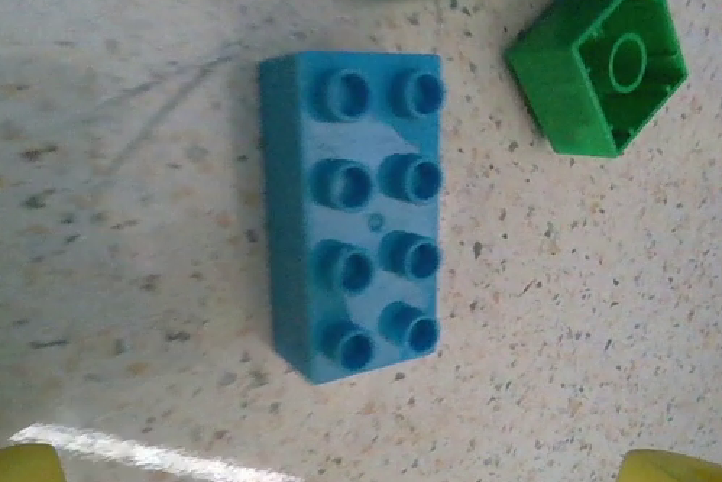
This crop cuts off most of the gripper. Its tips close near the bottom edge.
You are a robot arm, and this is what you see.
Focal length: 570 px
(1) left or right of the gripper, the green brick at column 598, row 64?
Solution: right
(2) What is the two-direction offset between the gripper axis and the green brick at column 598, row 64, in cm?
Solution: right: 6 cm, up: 6 cm
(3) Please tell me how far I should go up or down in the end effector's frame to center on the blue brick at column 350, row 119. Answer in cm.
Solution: up: 5 cm
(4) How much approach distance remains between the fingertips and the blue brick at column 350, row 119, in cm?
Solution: 3 cm
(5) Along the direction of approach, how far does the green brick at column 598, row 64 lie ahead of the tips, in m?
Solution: 0.07 m
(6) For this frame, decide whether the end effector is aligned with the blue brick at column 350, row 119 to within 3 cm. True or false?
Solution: false
